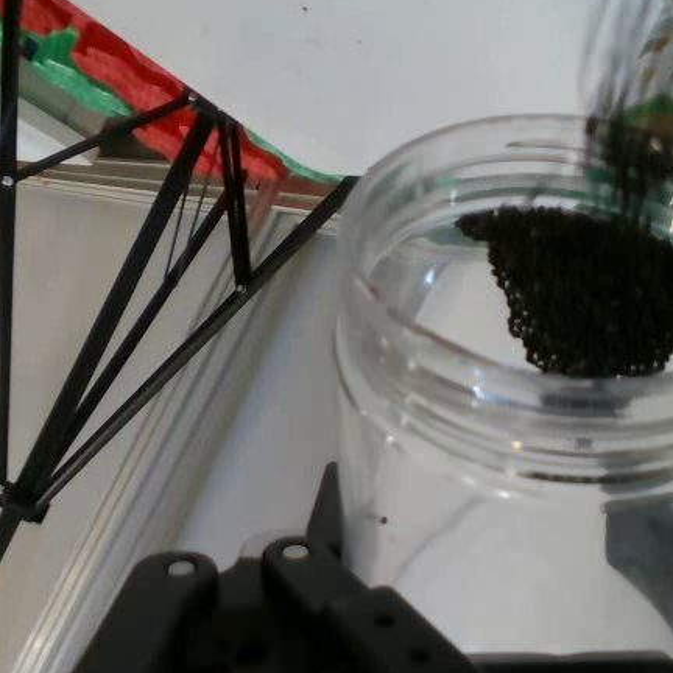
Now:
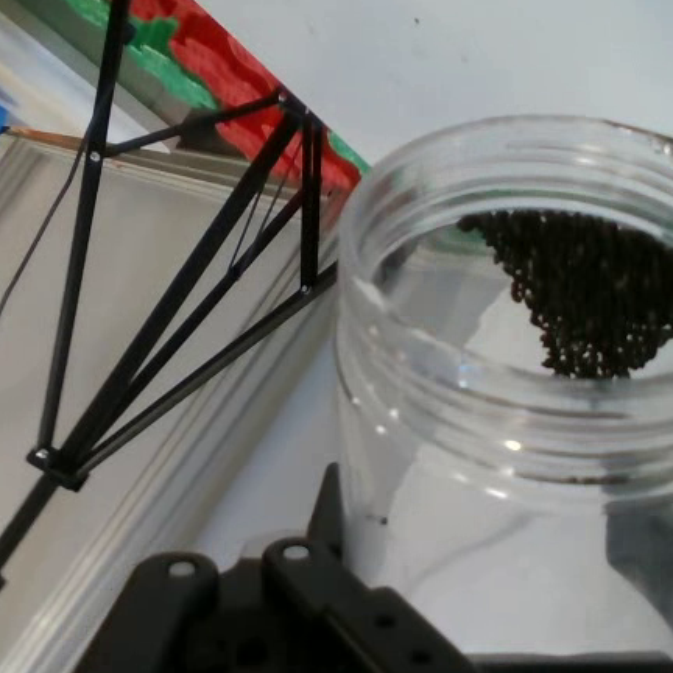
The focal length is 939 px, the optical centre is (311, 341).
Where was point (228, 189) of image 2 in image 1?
[153, 193]
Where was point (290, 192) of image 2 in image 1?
[217, 190]
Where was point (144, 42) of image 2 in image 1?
[46, 57]
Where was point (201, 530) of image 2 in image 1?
[177, 539]
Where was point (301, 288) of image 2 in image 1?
[237, 288]
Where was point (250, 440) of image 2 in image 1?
[212, 442]
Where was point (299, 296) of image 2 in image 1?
[239, 294]
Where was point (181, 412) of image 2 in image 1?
[139, 424]
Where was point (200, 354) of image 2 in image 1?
[151, 363]
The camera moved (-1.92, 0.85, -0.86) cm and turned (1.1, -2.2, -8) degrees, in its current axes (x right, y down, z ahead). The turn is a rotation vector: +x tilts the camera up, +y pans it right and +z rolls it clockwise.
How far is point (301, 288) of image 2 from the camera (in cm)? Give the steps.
Match in image 1: (237, 288)
Lens distortion: small
With the camera's turn undone = (237, 288) rotated by (-1.1, 2.2, 8) degrees = (280, 299)
Disparity in x = 280 - 301 = -21 px
Pixels from centre = 280 - 311 = -31 px
Depth = (focal length * move right - pixels from centre * move ahead) / disparity = (939 * (-1.92) - (-31) * (-0.86)) / (-21) = (-1802.88 - 26.66) / (-21) = -1829.54 / (-21) = 87.1 cm
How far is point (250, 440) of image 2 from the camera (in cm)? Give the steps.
Match in image 1: (212, 442)
Lens distortion: small
With the camera's turn undone = (212, 442) rotated by (-1.1, 2.2, 8) degrees = (234, 448)
Disparity in x = 234 - 250 = -16 px
Pixels from centre = 234 - 311 = -77 px
Depth = (focal length * move right - pixels from centre * move ahead) / disparity = (939 * (-1.92) - (-77) * (-0.86)) / (-16) = (-1802.88 - 66.22) / (-16) = -1869.1 / (-16) = 116.8 cm
